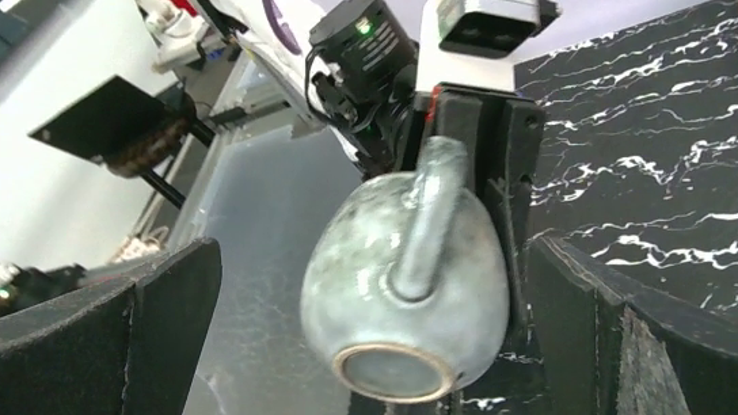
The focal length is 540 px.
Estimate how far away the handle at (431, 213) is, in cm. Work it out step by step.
Physical size ≈ 6.5 cm
Edge pixels: (409, 300), (450, 139)
Apparent size = √((450 − 409)² + (300 − 139)²) = 166 px
Depth = focal length × physical size / apparent size = 540 × 6.5 / 166 = 21.1 cm
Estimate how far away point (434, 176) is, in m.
0.199
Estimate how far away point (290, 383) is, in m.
0.648
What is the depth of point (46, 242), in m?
2.156
